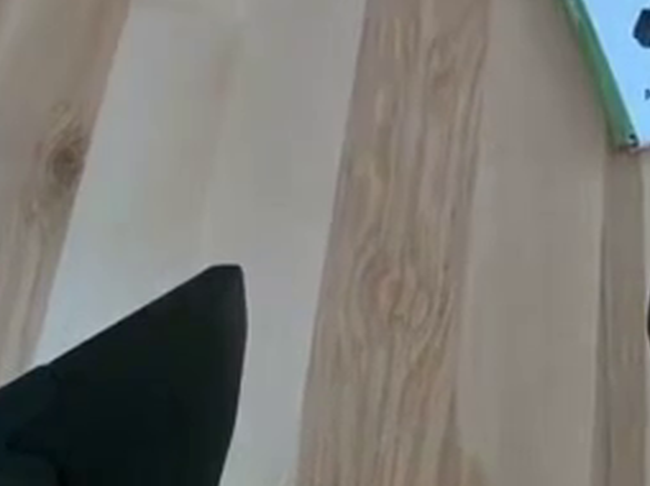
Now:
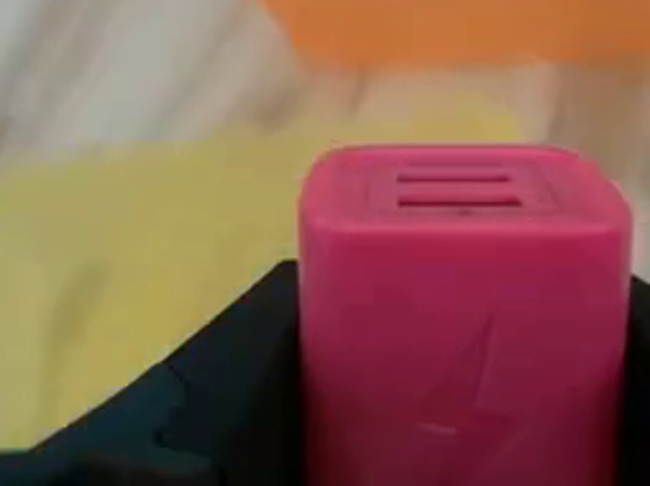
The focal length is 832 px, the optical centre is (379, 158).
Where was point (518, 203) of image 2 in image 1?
out of view
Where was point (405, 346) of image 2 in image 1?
out of view
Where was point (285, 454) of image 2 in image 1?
on the gripper
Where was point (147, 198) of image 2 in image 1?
out of view
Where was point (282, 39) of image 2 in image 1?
out of view
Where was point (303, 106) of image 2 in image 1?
out of view
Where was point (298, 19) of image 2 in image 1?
out of view
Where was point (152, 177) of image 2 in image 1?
out of view
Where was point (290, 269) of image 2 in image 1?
on the gripper
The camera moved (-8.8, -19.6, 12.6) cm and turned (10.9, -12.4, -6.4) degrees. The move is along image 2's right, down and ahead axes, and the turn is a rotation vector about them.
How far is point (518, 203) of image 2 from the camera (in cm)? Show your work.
Match in image 1: out of view, so can't triangulate
Depth by eye ≈ 8.8 cm
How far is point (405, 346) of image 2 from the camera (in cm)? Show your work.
Match in image 1: out of view, so can't triangulate
Depth by eye ≈ 8.3 cm
